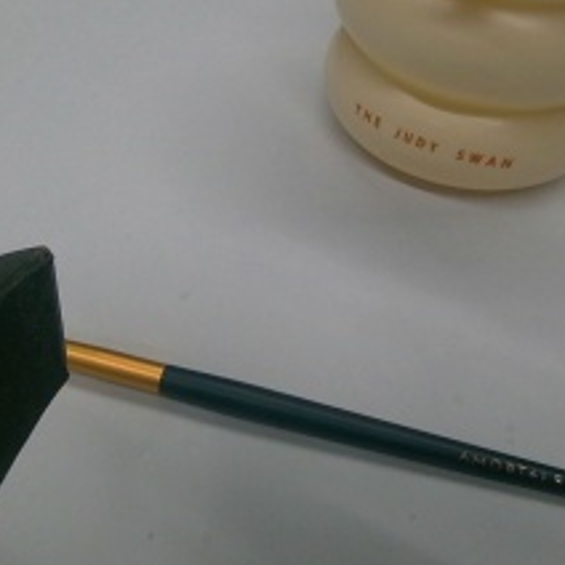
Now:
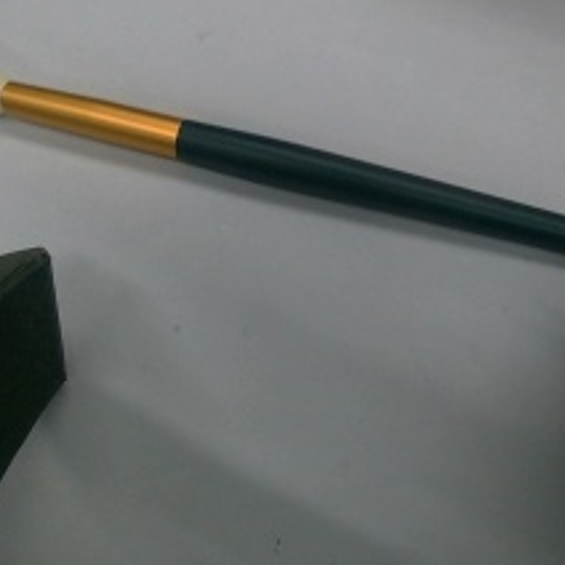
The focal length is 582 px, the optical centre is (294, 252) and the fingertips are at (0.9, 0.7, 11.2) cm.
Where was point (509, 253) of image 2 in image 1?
[414, 470]
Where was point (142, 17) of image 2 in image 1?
[139, 281]
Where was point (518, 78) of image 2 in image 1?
[418, 327]
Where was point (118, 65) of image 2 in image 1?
[118, 318]
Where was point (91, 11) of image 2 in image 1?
[101, 277]
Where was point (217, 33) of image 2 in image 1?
[195, 294]
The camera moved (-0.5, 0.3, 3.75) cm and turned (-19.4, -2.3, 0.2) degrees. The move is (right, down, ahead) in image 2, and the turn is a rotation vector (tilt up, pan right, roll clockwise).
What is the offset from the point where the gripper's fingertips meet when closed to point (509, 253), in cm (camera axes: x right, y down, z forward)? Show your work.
In image 1: (414, 470)
Lens distortion: small
With the camera's turn undone = (414, 470) rotated by (19.4, 2.3, -0.2) degrees = (431, 264)
Shift in x = 431 - 509 = -78 px
Pixels from centre = 431 - 294 = 137 px
Depth = (focal length * move right - pixels from centre * move ahead) / shift = (582 * (-0.5) - 137 * 3.75) / (-78) = (-291 - 513.75) / (-78) = -804.75 / (-78) = 10.3 cm
Right of the camera = (x - centre x) * depth / focal length = (509 - 294) * 10.3 / 582 = 3.8 cm
Down from the camera = (y - centre y) * depth / focal length = (253 - 252) * 10.3 / 582 = 0.0 cm
From the fingertips = (right, down, depth) - fingertips = (3.8, 0.0, 10.3) - (0.9, 0.7, 11.2) = (2.9, -0.7, -0.9) cm
Between the fingers? maybe
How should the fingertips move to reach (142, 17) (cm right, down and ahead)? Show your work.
In image 1: (139, 281)
Lens distortion: small
With the camera's turn undone = (139, 281) rotated by (19.4, 2.3, -0.2) degrees = (158, 80)
Shift in y = 80 - 17 = 63 px
Pixels from centre = 80 - 252 = -172 px
Depth = (focal length * move down - pixels from centre * move ahead) / shift = (582 * 0.3 - (-172) * 3.75) / 63 = (174.6 - (-645)) / 63 = 819.6 / 63 = 13.0 cm
Right of the camera = (x - centre x) * depth / focal length = (142 - 294) * 13.0 / 582 = -3.4 cm
Down from the camera = (y - centre y) * depth / focal length = (17 - 252) * 13.0 / 582 = -5.2 cm
From the fingertips = (right, down, depth) - fingertips = (-3.4, -5.2, 13.0) - (0.9, 0.7, 11.2) = (-4.3, -5.9, 1.8) cm
Between the fingers? no
